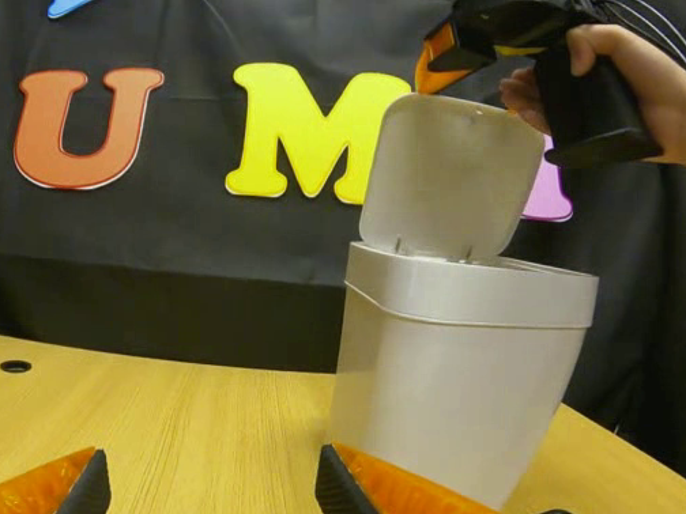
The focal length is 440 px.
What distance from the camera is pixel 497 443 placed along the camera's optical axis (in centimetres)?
29.4

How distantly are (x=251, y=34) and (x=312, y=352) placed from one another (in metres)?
0.67

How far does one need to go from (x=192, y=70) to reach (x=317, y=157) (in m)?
0.29

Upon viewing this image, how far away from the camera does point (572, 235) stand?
84.7 cm

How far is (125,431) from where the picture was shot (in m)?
0.38

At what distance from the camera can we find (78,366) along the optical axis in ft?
1.71

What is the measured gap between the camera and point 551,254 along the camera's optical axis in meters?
0.83

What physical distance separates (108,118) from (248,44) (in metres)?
0.30

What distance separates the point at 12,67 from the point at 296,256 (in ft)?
2.21

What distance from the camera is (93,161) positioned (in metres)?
0.62

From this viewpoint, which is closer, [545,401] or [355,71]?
[545,401]

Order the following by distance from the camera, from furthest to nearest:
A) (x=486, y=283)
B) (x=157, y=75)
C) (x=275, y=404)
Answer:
1. (x=157, y=75)
2. (x=275, y=404)
3. (x=486, y=283)

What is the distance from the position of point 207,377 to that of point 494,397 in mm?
446

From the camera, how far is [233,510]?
0.979 feet

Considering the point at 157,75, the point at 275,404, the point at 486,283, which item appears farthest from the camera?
the point at 157,75

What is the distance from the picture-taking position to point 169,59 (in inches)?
26.32

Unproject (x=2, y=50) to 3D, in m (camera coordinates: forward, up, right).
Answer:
(0.547, 0.474, -0.599)

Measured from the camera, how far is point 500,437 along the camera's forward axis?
29.4cm

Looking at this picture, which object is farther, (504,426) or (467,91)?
(467,91)

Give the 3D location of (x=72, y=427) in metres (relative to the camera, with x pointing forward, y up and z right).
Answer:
(0.360, -0.209, -0.274)

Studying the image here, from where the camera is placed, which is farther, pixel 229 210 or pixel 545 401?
pixel 229 210

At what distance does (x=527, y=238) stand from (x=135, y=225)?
719mm

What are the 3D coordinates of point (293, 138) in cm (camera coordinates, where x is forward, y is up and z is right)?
(72.1, 23.2, -7.6)
